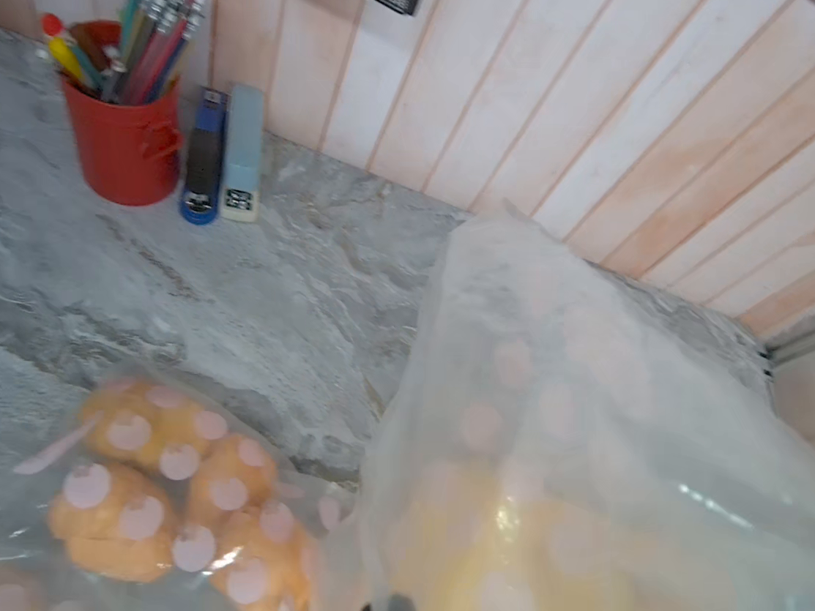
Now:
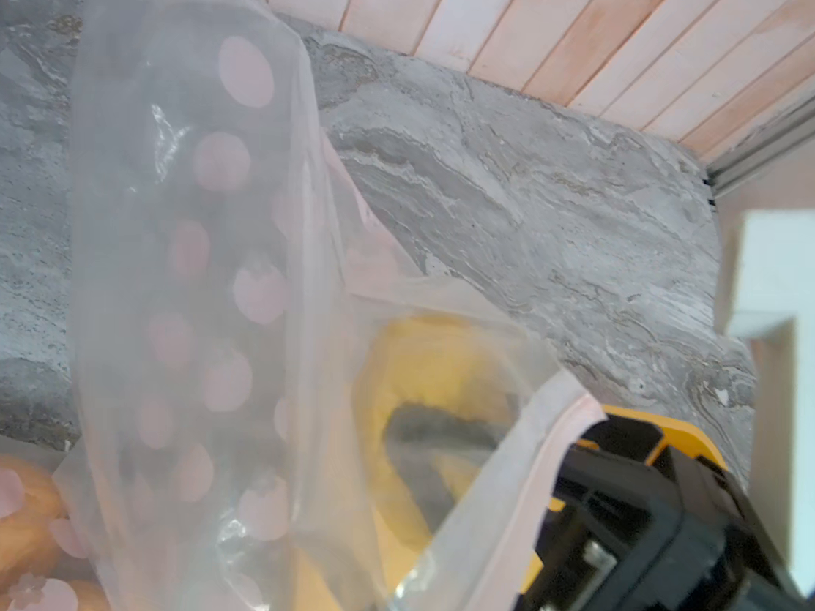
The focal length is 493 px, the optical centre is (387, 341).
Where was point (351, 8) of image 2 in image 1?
[480, 199]
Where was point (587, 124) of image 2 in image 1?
[654, 295]
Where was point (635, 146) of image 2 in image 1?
[696, 317]
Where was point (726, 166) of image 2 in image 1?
[781, 344]
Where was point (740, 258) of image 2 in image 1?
moved
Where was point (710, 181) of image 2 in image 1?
[767, 354]
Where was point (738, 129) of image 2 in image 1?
[790, 316]
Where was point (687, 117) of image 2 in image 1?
[742, 301]
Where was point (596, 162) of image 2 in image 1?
[659, 325]
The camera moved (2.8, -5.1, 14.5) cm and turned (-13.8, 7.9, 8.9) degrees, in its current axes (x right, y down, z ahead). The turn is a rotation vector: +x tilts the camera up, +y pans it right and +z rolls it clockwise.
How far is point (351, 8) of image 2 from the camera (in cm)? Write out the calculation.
Same point in image 1: (480, 199)
Lens distortion: small, but non-square pixels can throw off triangulation
Estimated depth ~ 43.5 cm
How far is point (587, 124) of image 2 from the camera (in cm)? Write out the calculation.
Same point in image 1: (654, 295)
Lens distortion: small, but non-square pixels can throw off triangulation
Estimated depth ~ 55.7 cm
